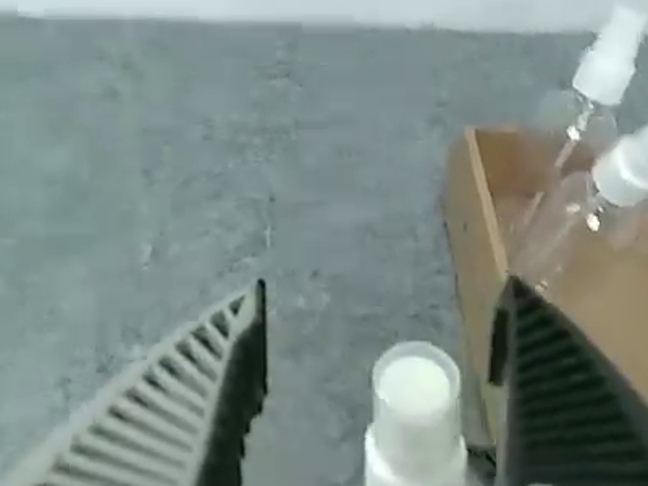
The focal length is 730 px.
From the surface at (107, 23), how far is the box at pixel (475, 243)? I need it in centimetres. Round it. About 24 centimetres apart.
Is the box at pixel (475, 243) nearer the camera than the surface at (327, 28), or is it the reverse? I'd say the box at pixel (475, 243).
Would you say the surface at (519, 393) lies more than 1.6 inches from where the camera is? yep
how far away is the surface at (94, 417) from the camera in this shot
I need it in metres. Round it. Around 0.09 metres.
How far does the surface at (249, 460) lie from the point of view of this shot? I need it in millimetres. The surface at (249, 460) sits about 288 millimetres away.
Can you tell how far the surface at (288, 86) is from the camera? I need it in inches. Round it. I'd say 16 inches.
